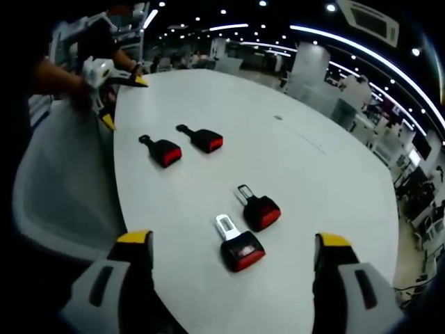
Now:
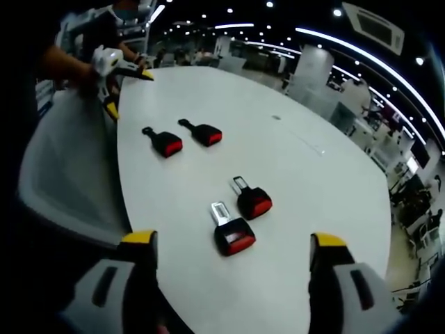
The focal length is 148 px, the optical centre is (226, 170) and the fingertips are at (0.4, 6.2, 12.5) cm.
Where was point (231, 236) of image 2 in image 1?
[239, 251]
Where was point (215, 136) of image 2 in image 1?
[216, 142]
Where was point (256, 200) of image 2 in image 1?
[263, 211]
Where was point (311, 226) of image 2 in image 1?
[317, 229]
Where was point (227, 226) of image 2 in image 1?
[234, 241]
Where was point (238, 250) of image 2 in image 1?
[247, 265]
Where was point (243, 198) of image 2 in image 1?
[250, 209]
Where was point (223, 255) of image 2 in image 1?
[231, 271]
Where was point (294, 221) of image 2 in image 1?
[303, 228]
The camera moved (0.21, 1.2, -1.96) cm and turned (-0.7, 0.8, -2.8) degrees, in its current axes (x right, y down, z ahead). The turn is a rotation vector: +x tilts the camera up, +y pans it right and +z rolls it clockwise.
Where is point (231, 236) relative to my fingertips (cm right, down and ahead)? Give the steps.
Match in image 1: (239, 251)
Lens distortion: too large to triangulate
Depth ≈ 18.6 cm
Right of the camera ≈ 0.6 cm
Down from the camera ≈ 8.9 cm
Offset = (right, down, depth) − fingertips = (0.6, 8.9, 18.6) − (0.4, 6.2, 12.5) = (0.2, 2.7, 6.1) cm
Would the fingertips close on that exact spot? no
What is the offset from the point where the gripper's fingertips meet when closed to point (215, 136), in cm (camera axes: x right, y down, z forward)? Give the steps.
Match in image 1: (216, 142)
Lens distortion: small
With the camera's turn undone = (216, 142) rotated by (0.7, -0.8, 2.8) degrees = (215, 140)
Disparity in y = 140 − 136 = 4 px, too small to triangulate
Depth ≈ 35.1 cm
Right of the camera ≈ -2.7 cm
Down from the camera ≈ -8.2 cm
Offset = (right, down, depth) − fingertips = (-2.7, -8.2, 35.1) − (0.4, 6.2, 12.5) = (-3.1, -14.4, 22.6) cm
Would the fingertips close on that exact spot? no
